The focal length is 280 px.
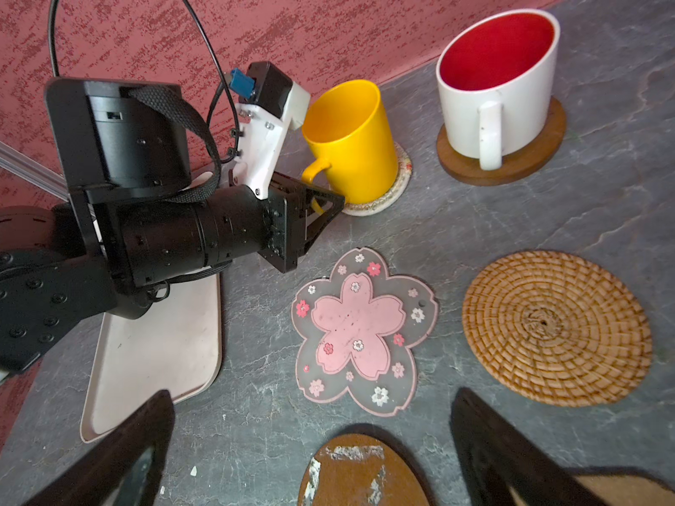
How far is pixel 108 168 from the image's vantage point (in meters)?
0.142

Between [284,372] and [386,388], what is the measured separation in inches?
4.37

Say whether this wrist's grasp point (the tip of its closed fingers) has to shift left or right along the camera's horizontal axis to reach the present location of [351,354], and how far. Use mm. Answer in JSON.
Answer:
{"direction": "right", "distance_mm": 23}

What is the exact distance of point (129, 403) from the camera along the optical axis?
375 mm

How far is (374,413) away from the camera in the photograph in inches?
9.86

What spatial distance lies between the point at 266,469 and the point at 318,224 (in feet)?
0.741

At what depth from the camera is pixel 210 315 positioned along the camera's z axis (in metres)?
0.378

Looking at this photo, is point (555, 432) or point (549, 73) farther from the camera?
point (549, 73)

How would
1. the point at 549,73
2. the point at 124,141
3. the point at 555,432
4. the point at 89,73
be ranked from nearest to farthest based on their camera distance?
the point at 124,141
the point at 555,432
the point at 549,73
the point at 89,73

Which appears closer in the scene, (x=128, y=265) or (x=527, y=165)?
(x=128, y=265)

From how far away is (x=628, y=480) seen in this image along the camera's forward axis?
184 millimetres

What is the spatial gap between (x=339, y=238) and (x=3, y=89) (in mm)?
662

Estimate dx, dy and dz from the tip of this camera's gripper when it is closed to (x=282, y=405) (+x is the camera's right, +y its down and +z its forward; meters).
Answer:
(-0.046, 0.097, 0.194)

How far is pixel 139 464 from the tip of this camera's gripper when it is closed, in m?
0.049

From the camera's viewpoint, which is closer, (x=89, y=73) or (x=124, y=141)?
(x=124, y=141)

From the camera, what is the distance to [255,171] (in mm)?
220

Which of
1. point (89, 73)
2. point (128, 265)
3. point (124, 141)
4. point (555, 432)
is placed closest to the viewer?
point (124, 141)

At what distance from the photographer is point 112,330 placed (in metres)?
0.467

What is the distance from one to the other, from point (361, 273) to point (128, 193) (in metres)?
0.222

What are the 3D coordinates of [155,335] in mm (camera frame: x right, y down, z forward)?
(-281, 119, 411)

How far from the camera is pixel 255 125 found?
0.700 ft

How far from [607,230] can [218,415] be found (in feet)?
1.306

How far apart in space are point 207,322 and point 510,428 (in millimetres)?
375

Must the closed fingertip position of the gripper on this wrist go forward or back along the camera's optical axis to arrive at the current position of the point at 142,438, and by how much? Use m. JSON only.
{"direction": "back", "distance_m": 0.021}

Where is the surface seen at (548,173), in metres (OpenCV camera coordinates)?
(0.188, -0.068, 0.277)

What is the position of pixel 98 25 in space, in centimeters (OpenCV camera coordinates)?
(-34.5, -30.8, 36.4)

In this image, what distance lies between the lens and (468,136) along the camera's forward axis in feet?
0.897
